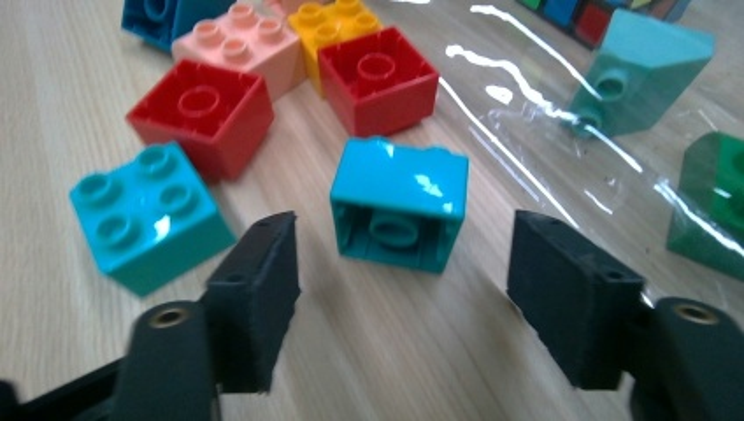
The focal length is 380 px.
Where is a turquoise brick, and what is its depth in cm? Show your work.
Pixel: (399, 211)
Edge pixels: (330, 190), (463, 215)
Apparent size = sqrt((463 - 330)^2 + (215 - 190)^2) = 135 px
Real size: about 3.3 cm
Depth = focal length * real size / apparent size = 380 * 3.3 / 135 = 9.3 cm
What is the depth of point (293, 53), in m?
0.145
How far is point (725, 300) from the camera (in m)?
0.107
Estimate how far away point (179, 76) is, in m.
0.127
